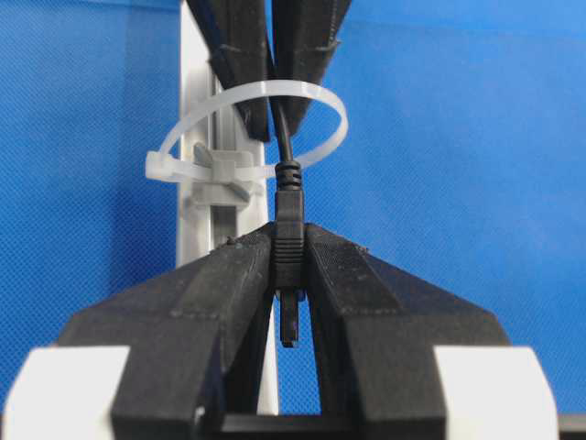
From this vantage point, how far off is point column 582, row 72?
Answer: 28.9 cm or so.
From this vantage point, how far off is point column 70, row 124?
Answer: 22.2 cm or so.
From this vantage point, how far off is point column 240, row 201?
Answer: 18.2 cm or so.
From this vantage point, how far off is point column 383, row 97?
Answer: 25.8 cm or so.
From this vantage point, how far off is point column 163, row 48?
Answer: 24.7 cm or so.
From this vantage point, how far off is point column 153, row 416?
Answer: 6.0 cm or so.
